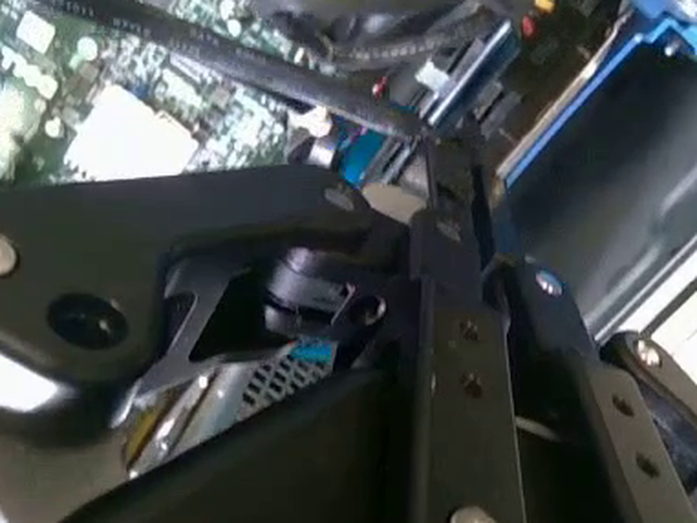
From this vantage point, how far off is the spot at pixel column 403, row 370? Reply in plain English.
It's roughly 86 mm from the lens.
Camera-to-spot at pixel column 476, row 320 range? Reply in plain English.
Approximately 95 mm.
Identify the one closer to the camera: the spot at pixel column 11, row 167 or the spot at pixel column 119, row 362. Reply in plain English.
Should be the spot at pixel column 119, row 362.
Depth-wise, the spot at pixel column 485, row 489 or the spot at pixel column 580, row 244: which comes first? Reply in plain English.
Should be the spot at pixel column 485, row 489.
